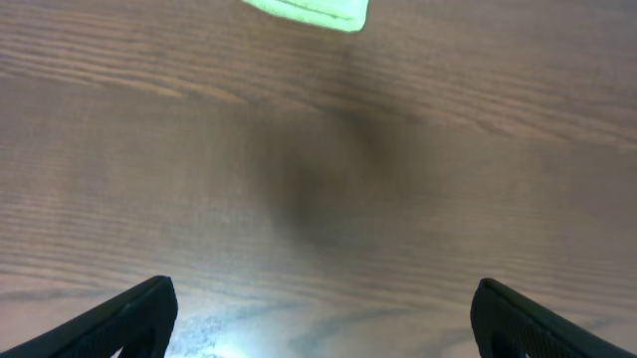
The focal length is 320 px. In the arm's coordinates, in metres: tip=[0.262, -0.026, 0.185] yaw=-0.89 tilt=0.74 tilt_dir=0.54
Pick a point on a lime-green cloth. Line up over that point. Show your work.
Lime-green cloth: pixel (336, 16)
Where the gripper would land: (290, 278)
Offset right in the picture ≈ 0.038 m
Offset up in the picture ≈ 0.270 m
Picture right, in the arm's axes = (cos(yaw), sin(yaw)) = (cos(-0.89), sin(-0.89)) = (0.629, -0.777)
Picture up, in the arm's axes = (-sin(yaw), cos(yaw)) = (0.777, 0.629)
Move = offset right * picture right + offset up * picture up = 0.038 * (0.629, -0.777) + 0.270 * (0.777, 0.629) = (0.234, 0.140) m
Target = tip + move = (0.262, -0.026) + (0.234, 0.140) = (0.496, 0.114) m
Length of the move = sqrt(0.234^2 + 0.140^2) = 0.273 m
Lined up to begin with (within 0.02 m)? 0.273 >= 0.02, so no
